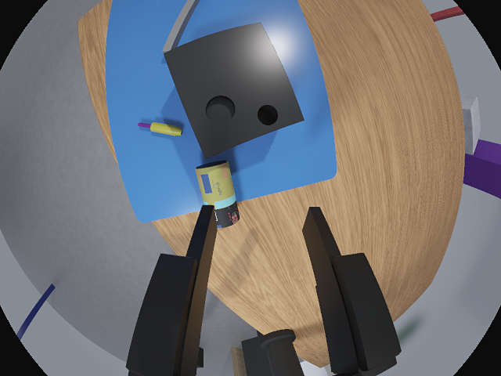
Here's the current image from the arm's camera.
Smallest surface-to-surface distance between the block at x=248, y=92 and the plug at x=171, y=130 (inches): 0.7
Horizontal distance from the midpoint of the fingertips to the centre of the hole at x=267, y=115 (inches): 2.8
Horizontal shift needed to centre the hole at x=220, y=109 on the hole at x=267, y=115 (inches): 1.3
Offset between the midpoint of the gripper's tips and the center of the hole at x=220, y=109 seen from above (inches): 3.1
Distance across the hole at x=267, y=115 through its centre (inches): 0.6
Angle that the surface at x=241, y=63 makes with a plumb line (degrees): 90
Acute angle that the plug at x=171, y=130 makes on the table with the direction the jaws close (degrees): 14
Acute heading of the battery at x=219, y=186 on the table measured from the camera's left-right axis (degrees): 80
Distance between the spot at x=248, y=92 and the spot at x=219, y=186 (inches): 3.3
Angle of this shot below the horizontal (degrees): 72
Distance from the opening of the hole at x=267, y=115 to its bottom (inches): 1.1
